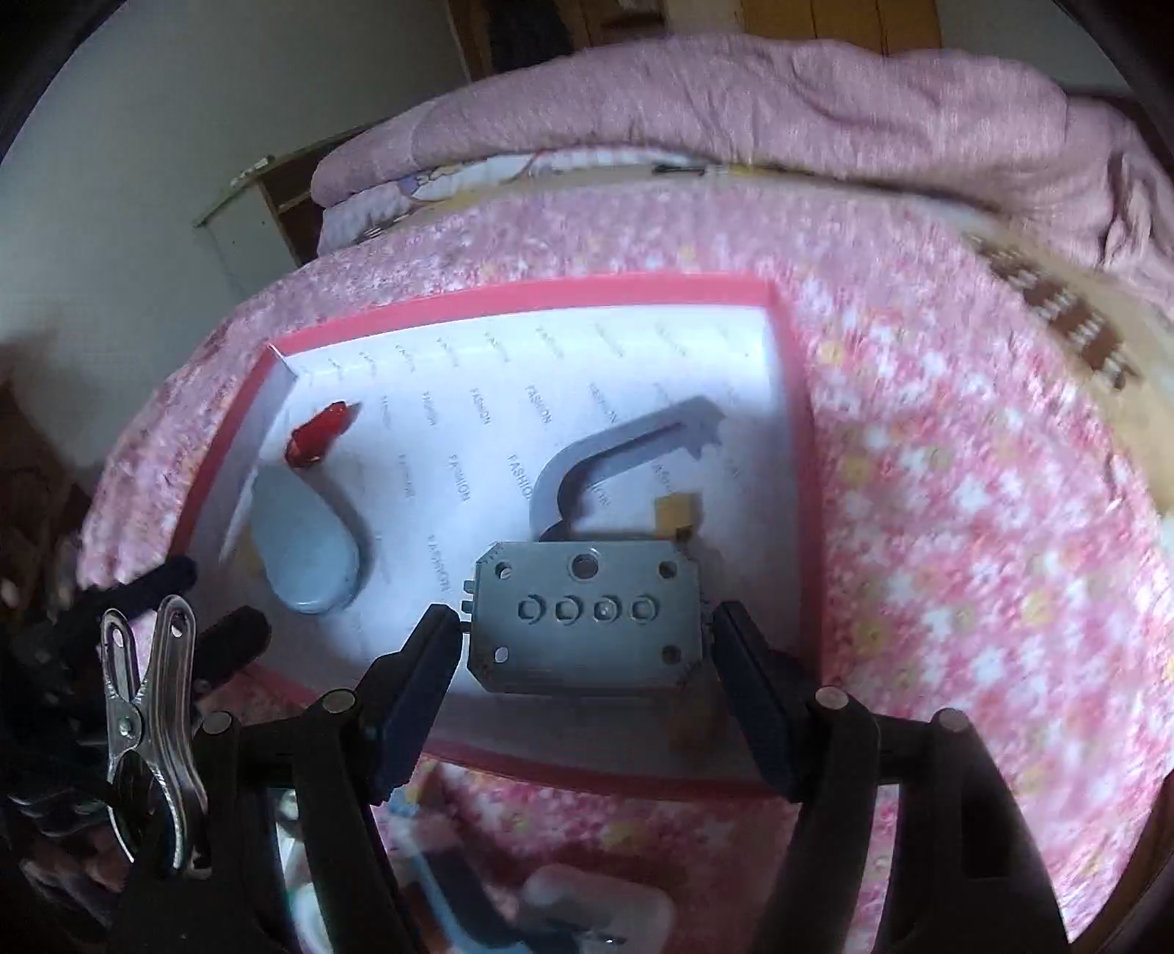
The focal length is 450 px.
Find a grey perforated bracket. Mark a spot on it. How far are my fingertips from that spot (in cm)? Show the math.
Where the fingertips would meet: at (591, 617), depth ≈ 12.9 cm
Grey perforated bracket: at (569, 617), depth ≈ 11.3 cm
Forward = object depth - fingertip depth = 11.3 - 12.9 = -1.6 cm
Right of the fingertips ≈ -0.6 cm
Down from the fingertips ≈ -0.5 cm
Straight-line distance = √(forward² + right² + down²) = √((-1.6)² + (-0.6)² + (-0.5)²) = 1.8 cm
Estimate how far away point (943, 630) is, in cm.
10.8
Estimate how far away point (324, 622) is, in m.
0.155
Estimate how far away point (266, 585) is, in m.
0.171
